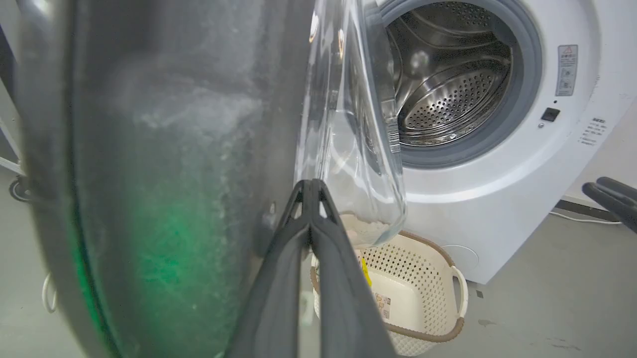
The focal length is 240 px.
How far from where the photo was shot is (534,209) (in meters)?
0.473

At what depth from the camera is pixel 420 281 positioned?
1.975 feet

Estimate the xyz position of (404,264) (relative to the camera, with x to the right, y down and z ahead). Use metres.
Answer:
(0.230, 0.232, 0.619)

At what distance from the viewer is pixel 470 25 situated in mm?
599

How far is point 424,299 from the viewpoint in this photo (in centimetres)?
58.1

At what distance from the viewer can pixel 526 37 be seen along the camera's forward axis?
0.354 metres

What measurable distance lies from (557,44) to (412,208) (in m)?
0.384

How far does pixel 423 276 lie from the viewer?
596mm

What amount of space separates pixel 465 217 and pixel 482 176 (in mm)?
102

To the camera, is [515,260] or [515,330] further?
[515,260]

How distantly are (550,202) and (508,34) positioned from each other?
33.2 cm

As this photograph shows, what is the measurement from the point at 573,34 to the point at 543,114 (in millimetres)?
128

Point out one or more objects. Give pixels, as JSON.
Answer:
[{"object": "washing machine door", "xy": [150, 174]}, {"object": "glass bowl", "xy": [348, 124]}]

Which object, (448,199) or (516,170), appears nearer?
(516,170)

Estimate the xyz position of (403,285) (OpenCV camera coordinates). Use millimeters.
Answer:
(231, 290, 628)

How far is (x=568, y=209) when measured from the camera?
0.951m

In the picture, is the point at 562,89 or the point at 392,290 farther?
the point at 392,290

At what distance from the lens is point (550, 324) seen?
1.882 ft
